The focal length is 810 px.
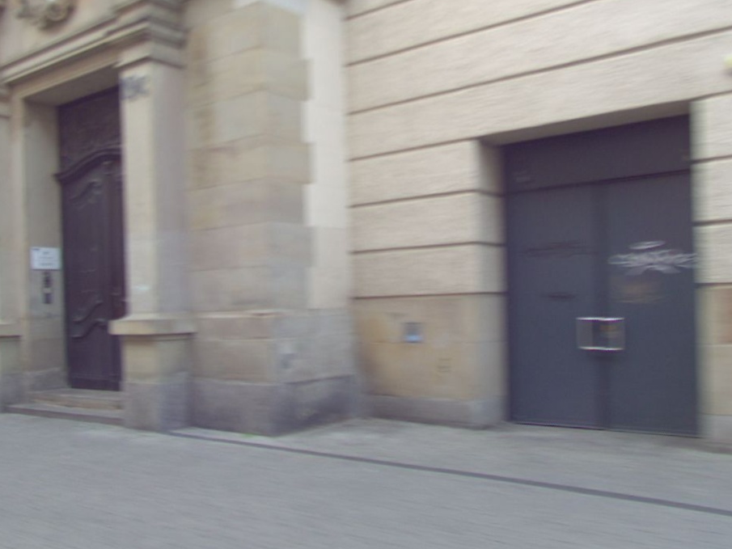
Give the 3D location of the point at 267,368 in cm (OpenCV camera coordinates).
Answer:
(-105, 96, 845)

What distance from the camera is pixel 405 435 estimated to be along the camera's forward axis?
27.9ft

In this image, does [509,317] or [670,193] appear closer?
[670,193]

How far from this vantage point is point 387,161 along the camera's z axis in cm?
948

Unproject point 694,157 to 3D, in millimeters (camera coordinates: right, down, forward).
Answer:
(3108, -1074, 8174)

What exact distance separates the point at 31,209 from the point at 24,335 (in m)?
1.74

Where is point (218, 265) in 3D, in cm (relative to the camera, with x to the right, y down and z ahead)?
(-166, -10, 898)

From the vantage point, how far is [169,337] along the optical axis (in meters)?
8.90

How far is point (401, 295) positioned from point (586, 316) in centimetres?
200

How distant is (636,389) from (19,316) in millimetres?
8000

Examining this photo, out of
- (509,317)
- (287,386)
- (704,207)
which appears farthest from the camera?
(509,317)

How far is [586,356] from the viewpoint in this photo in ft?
28.8

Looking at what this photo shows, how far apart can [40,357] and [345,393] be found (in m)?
4.65

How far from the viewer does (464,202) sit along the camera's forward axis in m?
8.89

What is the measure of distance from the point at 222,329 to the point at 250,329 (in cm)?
44

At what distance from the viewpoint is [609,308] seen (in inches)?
341

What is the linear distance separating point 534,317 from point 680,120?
2.39m

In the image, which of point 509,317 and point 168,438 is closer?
point 168,438

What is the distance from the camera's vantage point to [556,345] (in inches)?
354

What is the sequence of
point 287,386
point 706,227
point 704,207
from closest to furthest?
point 706,227, point 704,207, point 287,386

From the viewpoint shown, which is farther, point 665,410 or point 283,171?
point 283,171

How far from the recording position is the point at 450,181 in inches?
353

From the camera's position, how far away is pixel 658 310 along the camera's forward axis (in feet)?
27.4
